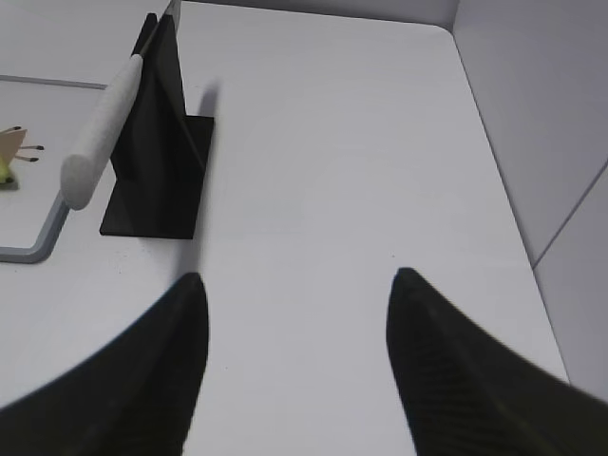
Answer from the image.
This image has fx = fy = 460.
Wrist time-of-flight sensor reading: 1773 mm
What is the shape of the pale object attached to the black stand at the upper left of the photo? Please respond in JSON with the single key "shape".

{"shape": "cylindrical"}

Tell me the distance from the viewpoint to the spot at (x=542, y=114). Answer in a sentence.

The spot at (x=542, y=114) lies at roughly 428 millimeters from the camera.

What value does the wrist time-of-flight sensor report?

1773 mm

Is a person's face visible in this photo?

No, it is not.

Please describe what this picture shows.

The picture shows a mostly empty white surface with a black stand holding a pale, elongated object at the upper left, part of a grey-edged tray beside it, and two dark, blurred gripper fingers in the foreground.

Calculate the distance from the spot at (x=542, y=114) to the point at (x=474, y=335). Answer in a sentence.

The distance from the spot at (x=542, y=114) to the point at (x=474, y=335) is 405 millimeters.

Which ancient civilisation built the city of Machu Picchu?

The Inca civilisation

